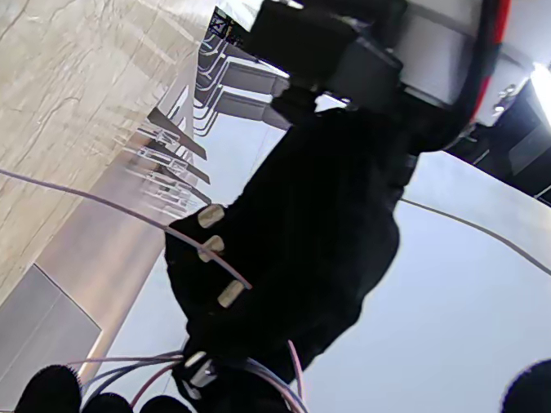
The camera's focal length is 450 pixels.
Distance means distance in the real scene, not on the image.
Between the spot at (286, 174) and the spot at (91, 31), the distance is 267 mm.
The camera depth at the spot at (10, 200) is 349 mm.
The spot at (42, 277) lies at roughly 534 mm from the camera.
